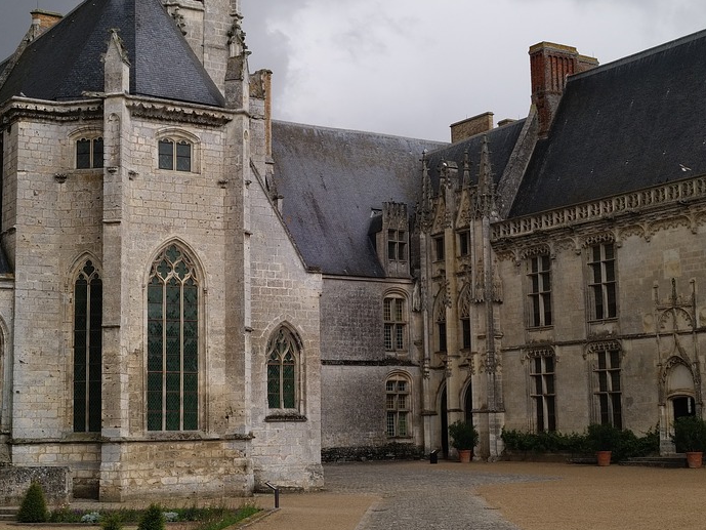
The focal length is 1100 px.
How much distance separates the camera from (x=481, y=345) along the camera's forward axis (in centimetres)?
3925

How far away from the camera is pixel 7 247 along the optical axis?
2533 cm

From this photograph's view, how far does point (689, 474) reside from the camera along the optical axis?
28492 millimetres

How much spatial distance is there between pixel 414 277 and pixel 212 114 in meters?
17.9

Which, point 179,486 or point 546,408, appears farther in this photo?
point 546,408

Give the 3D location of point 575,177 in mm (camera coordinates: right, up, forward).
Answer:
(7462, 2928, 37512)

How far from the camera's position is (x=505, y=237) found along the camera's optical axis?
38.7 metres

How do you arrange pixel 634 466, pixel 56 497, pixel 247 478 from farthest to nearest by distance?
pixel 634 466 → pixel 247 478 → pixel 56 497

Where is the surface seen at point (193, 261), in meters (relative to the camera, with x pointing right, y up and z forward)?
(-3.75, 0.07, 25.69)

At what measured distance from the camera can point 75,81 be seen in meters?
26.2

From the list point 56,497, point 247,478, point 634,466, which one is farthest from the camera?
point 634,466

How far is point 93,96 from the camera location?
82.9 feet

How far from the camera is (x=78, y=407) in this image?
81.1ft

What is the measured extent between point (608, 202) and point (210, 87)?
550 inches

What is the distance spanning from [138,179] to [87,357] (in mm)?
4220

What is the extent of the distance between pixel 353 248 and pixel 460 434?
827cm

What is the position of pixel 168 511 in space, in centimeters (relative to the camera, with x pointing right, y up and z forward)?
(-342, -456, 2030)

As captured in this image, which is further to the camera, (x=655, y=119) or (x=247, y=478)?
(x=655, y=119)

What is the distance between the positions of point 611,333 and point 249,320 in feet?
45.2

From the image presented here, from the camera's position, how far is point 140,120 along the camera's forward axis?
1001 inches

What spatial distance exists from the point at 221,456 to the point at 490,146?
21.6 m

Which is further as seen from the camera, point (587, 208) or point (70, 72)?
point (587, 208)

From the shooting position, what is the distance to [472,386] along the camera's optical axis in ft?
129
